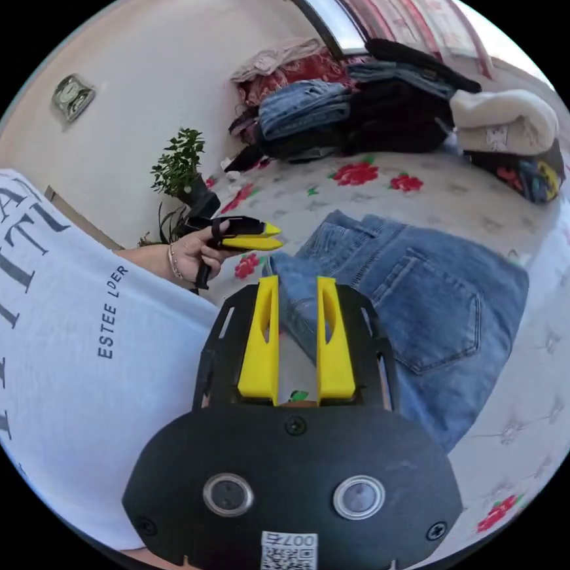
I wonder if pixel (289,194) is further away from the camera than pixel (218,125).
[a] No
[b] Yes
a

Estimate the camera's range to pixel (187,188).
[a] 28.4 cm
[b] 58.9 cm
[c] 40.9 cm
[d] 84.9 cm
d

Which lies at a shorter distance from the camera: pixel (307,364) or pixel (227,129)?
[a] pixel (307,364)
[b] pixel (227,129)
a

